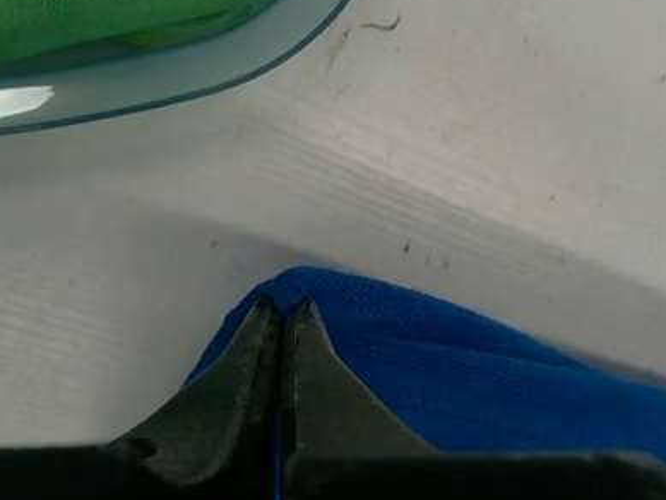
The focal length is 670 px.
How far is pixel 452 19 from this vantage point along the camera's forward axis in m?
0.265

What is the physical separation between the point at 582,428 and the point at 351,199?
12.5 cm

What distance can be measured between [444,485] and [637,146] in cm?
29.0

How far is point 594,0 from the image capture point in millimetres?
275

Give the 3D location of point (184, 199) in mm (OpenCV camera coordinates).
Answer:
(-58, -20, 257)

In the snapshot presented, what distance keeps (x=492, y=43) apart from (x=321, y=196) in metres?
0.095

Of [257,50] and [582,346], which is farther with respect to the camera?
[582,346]

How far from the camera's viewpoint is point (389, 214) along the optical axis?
272 millimetres

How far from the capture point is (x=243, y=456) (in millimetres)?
72

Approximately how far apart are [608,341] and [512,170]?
0.089 meters

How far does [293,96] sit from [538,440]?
0.528ft

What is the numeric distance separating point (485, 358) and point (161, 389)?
12.5 cm

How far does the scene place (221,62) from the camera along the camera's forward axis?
0.602ft

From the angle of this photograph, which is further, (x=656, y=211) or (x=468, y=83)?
(x=656, y=211)

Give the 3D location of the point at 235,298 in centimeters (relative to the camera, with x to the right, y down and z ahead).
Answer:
(-3.9, 1.9, 26.6)

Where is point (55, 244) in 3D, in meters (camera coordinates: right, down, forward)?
(-0.105, -0.002, 0.251)

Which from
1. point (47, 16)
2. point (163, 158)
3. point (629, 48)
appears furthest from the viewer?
point (629, 48)

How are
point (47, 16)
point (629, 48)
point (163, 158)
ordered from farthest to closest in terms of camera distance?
point (629, 48)
point (163, 158)
point (47, 16)

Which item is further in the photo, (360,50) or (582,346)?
(582,346)

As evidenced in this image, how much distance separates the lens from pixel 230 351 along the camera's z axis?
11.2 cm

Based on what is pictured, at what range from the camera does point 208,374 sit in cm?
10.2

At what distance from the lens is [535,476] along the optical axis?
34 mm

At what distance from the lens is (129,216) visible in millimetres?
254
